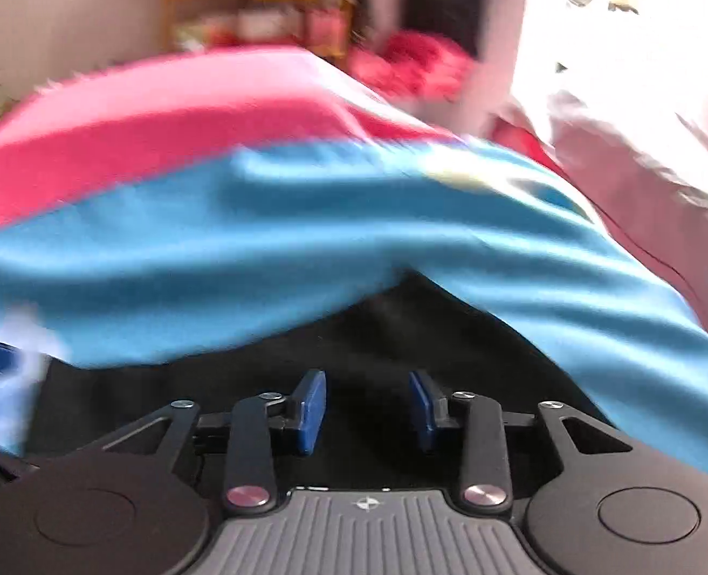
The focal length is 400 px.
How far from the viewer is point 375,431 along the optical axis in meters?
0.15

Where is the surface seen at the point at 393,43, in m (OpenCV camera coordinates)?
(0.184, -1.164, 1.668)

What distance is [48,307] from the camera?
0.669 feet

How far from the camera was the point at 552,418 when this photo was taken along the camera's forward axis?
0.08 m

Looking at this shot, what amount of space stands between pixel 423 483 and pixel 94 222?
0.899ft

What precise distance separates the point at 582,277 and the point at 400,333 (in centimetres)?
13.3

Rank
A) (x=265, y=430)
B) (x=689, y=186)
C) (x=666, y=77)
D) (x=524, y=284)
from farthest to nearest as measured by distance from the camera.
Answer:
1. (x=666, y=77)
2. (x=689, y=186)
3. (x=524, y=284)
4. (x=265, y=430)

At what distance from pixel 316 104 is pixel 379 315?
0.22 meters

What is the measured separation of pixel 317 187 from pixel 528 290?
160 millimetres

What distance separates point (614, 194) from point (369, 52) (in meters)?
1.44

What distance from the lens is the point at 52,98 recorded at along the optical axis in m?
0.32

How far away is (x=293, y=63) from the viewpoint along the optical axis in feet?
1.29

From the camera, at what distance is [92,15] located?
46.18 inches

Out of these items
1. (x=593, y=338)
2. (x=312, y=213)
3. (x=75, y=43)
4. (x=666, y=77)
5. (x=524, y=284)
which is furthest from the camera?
(x=75, y=43)

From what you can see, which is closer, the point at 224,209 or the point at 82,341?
the point at 82,341

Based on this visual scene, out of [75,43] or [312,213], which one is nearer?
[312,213]

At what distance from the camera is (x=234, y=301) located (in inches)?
8.90

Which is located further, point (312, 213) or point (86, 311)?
point (312, 213)

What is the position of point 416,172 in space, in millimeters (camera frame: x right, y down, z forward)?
(46, -85, 289)

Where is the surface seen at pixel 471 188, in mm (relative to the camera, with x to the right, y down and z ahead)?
(87, -73, 286)

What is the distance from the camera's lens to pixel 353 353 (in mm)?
180

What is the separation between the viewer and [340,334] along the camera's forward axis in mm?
205

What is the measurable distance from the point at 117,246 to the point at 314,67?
1.019ft
